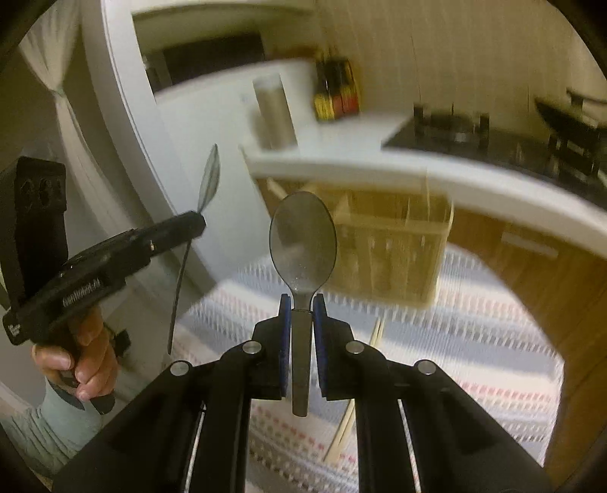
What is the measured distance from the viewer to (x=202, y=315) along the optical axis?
388mm

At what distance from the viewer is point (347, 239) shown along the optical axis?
0.837ft

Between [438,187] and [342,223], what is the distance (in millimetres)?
229

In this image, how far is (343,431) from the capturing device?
0.197 metres

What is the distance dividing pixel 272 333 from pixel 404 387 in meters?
0.055

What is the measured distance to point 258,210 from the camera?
2.272ft

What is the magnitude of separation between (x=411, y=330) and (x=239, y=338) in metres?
0.249

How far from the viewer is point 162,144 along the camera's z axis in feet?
1.304

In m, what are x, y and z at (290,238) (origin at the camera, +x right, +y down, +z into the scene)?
(-0.006, -0.004, 0.121)

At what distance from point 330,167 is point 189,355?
441 millimetres

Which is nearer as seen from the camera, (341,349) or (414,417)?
(414,417)

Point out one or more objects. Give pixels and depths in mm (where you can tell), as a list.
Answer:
- darker clear spoon (302, 243)
- tan slatted basket (395, 247): 230 mm

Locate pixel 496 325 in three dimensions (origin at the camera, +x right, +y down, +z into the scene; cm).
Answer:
(26.2, 10.7, 22.2)

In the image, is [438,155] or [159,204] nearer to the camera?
[438,155]

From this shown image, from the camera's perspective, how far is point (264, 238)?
74.2 centimetres

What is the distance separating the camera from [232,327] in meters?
0.353

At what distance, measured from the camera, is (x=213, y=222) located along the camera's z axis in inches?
22.53

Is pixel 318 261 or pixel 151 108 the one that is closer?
pixel 318 261
